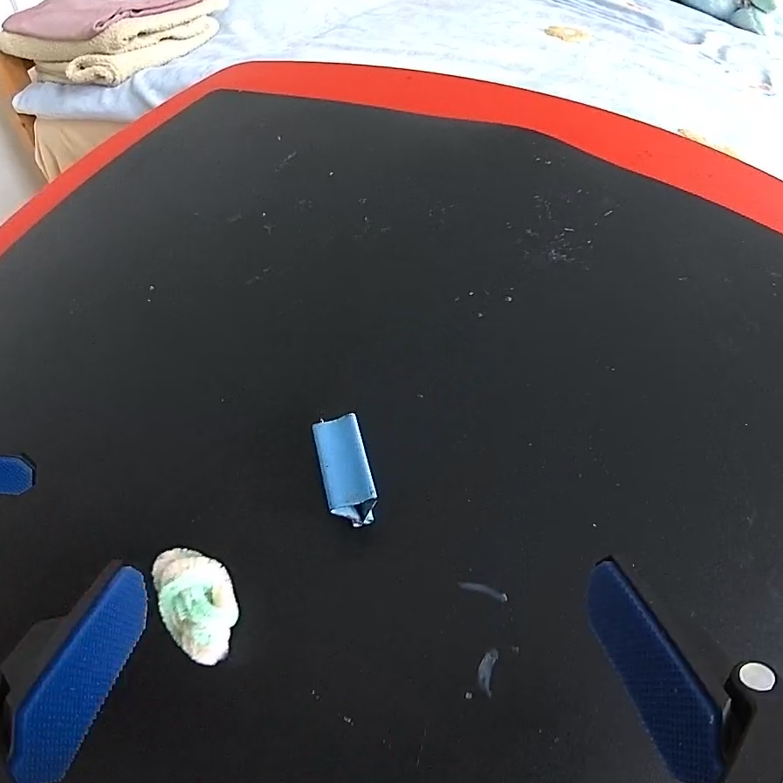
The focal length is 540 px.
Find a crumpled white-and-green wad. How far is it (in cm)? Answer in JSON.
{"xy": [194, 605], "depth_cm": 14.9}
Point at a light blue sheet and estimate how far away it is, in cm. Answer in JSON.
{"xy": [539, 7], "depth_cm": 66.5}
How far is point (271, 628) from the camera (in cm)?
15.9
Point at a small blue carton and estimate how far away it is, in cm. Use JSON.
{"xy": [344, 471], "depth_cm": 16.5}
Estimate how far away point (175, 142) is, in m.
0.350
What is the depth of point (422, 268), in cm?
23.7
